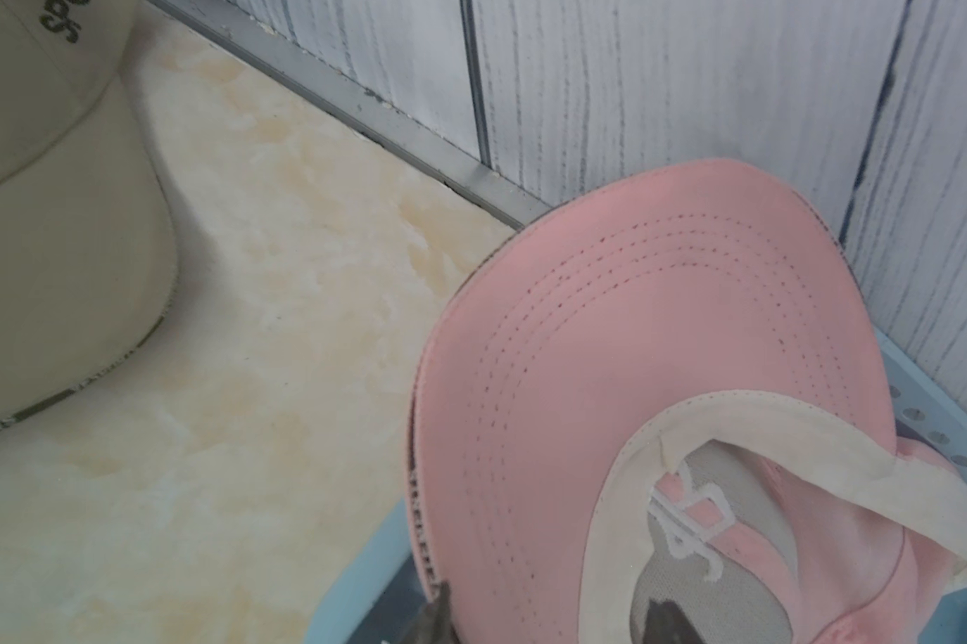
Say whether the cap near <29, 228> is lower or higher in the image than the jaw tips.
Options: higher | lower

higher

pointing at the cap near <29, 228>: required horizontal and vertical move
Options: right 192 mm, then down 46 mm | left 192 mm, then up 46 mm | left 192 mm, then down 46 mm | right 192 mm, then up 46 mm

left 192 mm, then up 46 mm

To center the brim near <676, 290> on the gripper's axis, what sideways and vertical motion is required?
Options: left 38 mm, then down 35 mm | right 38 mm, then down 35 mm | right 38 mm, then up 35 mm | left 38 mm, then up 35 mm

right 38 mm, then up 35 mm

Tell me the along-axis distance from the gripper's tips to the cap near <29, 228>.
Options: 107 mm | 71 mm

107 mm

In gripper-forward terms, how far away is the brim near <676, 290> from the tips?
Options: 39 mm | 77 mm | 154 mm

77 mm

